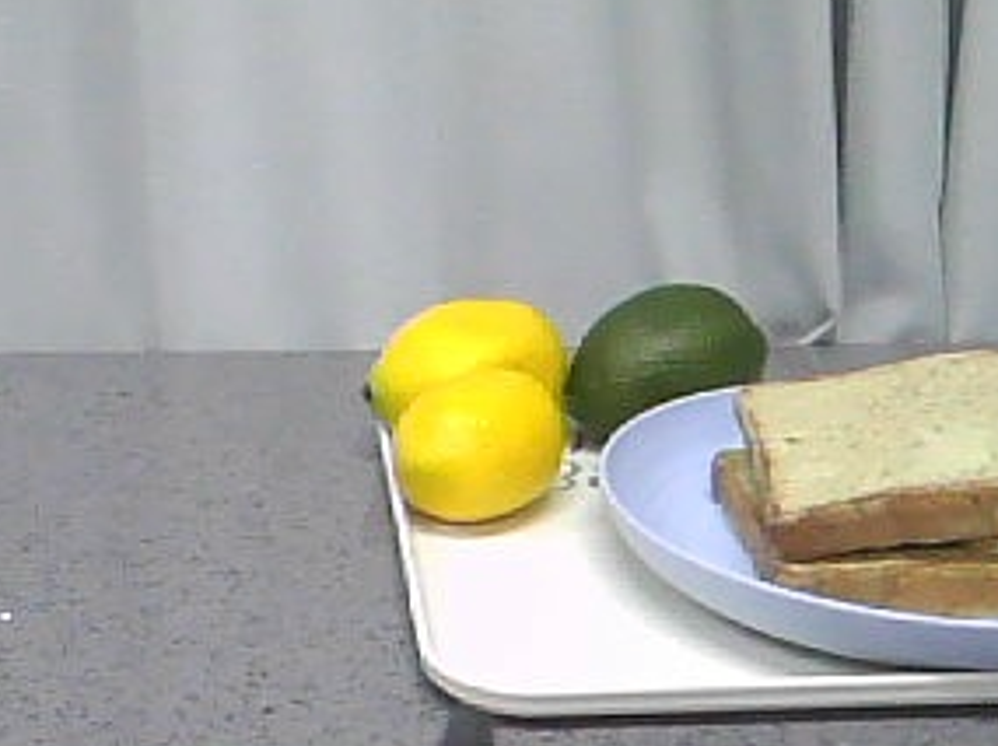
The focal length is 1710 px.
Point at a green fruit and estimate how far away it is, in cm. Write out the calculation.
Pixel: (667, 351)
Edge pixels: (633, 297), (674, 397)
Apparent size = √((674 − 633)² + (397 − 297)²) = 108 px
Real size ≈ 4.7 cm
Depth = focal length × real size / apparent size = 1710 × 4.7 / 108 = 74.4 cm
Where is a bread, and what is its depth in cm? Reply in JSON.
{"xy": [954, 436], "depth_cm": 59.0}
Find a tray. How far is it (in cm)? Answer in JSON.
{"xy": [527, 604], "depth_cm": 60.3}
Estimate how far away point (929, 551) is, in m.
0.577
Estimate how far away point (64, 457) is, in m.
0.717
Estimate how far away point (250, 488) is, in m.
0.691
